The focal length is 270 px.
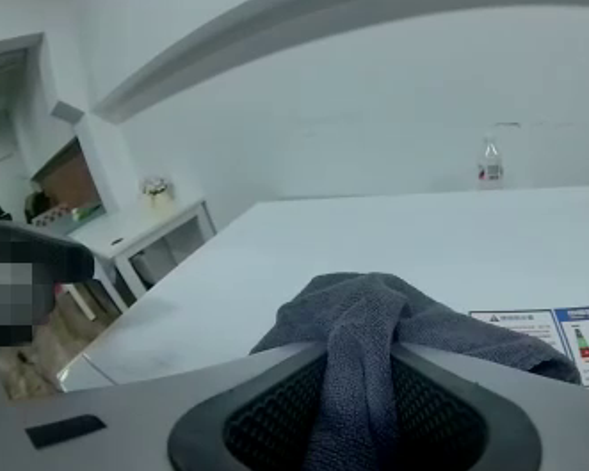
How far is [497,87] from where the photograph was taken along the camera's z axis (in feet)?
1.785

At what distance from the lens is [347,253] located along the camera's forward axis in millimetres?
210

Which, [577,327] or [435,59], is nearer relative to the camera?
[577,327]

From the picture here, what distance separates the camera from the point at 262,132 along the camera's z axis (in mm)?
1094

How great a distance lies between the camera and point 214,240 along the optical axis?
313 mm

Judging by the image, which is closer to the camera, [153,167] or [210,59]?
[210,59]

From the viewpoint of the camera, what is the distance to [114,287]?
6.514 ft

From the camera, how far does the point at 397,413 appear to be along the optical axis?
87mm

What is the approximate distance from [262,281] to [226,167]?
3.985 ft

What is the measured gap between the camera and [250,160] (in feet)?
3.987

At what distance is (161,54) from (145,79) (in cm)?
39.7

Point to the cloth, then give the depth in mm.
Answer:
(360, 324), 99 mm

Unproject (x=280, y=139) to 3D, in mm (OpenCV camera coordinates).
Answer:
(-67, -387, 1062)

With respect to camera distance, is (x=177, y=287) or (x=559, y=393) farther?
(x=177, y=287)

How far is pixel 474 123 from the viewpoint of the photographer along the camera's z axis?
2.075 feet

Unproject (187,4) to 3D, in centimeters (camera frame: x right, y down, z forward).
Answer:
(-43.9, -82.4, 79.0)

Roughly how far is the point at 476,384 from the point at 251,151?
1220mm

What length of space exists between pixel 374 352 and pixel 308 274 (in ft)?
0.364
